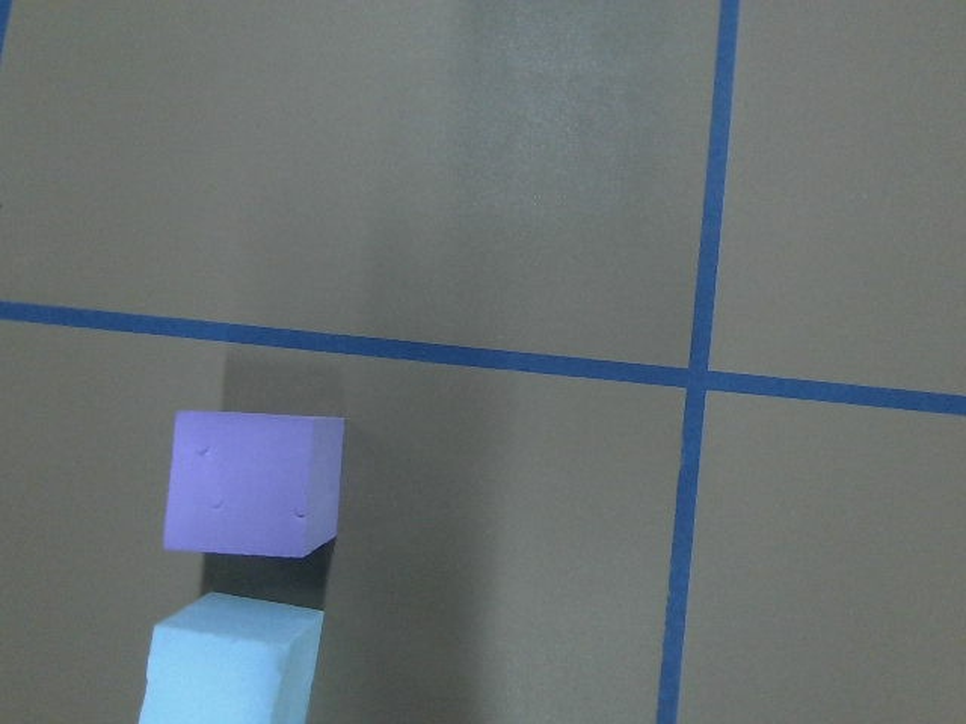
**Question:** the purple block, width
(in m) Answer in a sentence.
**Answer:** For the purple block, the width is 0.08 m.

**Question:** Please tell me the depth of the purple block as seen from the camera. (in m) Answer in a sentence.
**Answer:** In this image, the depth of the purple block is roughly 0.30 m.

